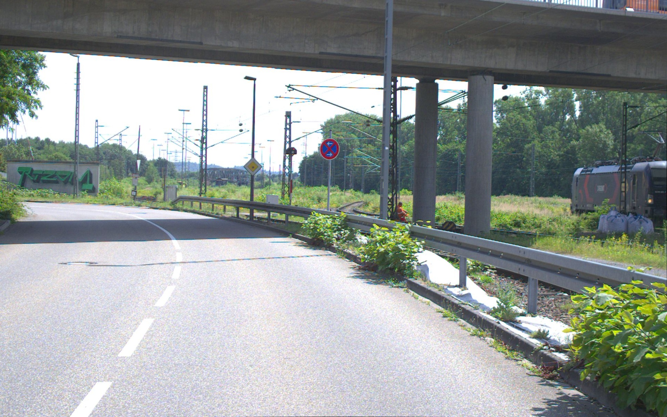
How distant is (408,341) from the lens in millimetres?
11589

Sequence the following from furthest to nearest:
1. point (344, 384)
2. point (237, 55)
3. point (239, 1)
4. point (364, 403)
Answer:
point (237, 55)
point (239, 1)
point (344, 384)
point (364, 403)

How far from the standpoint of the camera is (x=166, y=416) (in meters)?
7.92

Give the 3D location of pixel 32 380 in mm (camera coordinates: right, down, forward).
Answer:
(-2348, 1375, 9353)

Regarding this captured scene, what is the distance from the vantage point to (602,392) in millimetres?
8503

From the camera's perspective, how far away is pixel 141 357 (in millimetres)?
10552

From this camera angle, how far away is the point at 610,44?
155 ft

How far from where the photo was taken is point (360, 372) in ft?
31.6

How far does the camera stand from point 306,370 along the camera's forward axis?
982 centimetres

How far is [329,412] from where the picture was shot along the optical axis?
8.07 metres

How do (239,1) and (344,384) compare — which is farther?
(239,1)

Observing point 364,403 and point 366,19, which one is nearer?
point 364,403

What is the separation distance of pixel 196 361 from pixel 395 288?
23.7ft

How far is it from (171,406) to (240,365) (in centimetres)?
180

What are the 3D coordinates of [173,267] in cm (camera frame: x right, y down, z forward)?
(-288, 114, 2181)

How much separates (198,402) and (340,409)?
104cm

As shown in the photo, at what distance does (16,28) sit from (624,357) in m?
31.3

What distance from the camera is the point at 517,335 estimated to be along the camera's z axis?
1141cm

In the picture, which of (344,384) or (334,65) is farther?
(334,65)

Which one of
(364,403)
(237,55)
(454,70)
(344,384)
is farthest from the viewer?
(454,70)

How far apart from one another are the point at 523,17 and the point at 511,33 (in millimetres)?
3173

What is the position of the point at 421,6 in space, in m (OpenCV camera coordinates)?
(3.01, -6.55, 39.72)

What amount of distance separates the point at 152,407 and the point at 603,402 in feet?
10.3
